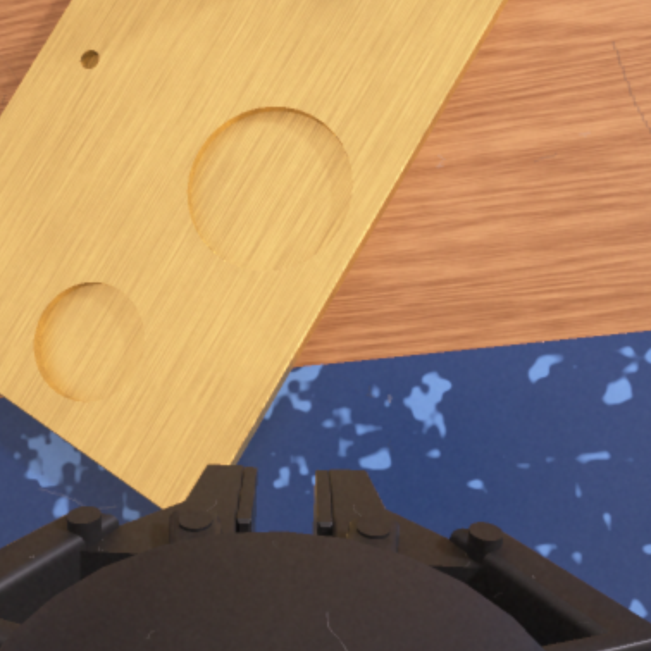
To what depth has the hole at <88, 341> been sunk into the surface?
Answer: 0.4 cm
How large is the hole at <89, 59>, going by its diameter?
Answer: 0.6 cm
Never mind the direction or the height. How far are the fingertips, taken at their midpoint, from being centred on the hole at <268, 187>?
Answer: 8.0 cm
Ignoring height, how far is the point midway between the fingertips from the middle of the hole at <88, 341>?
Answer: 8.2 cm
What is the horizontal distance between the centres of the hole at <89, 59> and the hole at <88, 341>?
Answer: 8.8 cm
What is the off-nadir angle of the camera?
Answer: 10°
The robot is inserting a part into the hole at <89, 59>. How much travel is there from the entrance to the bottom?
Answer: 0.4 cm
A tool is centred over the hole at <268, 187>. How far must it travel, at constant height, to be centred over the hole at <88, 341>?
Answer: 6.9 cm
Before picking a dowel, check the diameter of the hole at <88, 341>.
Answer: 3.5 cm
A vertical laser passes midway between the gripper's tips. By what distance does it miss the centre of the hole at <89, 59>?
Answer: 14.5 cm
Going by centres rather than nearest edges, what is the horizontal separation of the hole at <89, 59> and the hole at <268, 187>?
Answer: 7.3 cm
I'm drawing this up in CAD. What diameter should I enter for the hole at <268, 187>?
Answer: 4.9 cm
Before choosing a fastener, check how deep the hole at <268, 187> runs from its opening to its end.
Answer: 0.4 cm
